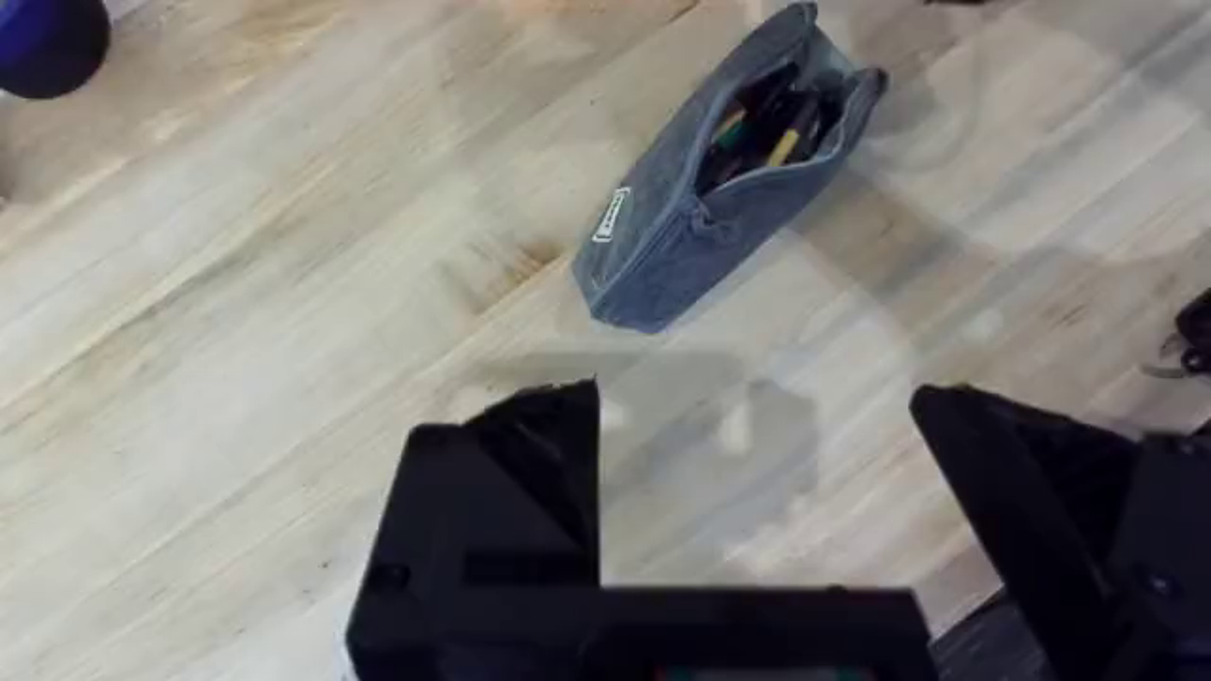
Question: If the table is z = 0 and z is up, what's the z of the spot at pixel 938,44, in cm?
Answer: Its height is 0.0 cm.

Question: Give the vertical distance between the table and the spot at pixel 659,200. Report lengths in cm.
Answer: It's 9.0 cm up.

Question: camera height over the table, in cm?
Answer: It's 47.0 cm up.

